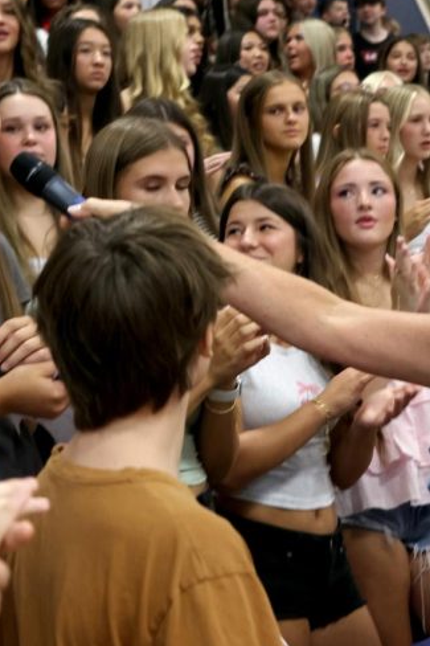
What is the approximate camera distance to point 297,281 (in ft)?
6.96

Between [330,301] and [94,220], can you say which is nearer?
[94,220]

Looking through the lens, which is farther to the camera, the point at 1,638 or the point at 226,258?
the point at 226,258

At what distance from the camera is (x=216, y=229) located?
3.31 metres

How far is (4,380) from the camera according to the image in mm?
2153

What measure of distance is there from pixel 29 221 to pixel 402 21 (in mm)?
9169

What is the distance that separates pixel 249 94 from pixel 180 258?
2.94 meters

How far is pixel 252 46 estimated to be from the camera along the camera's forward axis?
19.6 ft

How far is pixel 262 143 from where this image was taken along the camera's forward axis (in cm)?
438

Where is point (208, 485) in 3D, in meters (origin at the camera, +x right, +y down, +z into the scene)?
(-0.01, 0.30, 2.71)

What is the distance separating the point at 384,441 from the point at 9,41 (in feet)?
6.03

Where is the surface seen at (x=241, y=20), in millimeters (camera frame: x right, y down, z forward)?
(134, -1519, 7343)

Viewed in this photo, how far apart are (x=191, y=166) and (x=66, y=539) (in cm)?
169

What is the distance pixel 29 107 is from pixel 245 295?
4.20ft

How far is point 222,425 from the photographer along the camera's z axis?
2580mm

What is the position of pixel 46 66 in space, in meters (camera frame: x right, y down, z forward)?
(-0.54, -0.83, 4.73)

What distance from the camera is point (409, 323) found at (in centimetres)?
204

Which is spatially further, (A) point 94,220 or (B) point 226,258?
(B) point 226,258

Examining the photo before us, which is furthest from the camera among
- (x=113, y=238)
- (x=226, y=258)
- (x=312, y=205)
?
(x=312, y=205)

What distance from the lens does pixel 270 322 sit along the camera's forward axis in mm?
2107

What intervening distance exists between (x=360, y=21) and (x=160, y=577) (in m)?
8.13

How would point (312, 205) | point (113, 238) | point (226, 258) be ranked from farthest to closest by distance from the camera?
point (312, 205) > point (226, 258) > point (113, 238)

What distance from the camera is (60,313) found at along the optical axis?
1537 millimetres
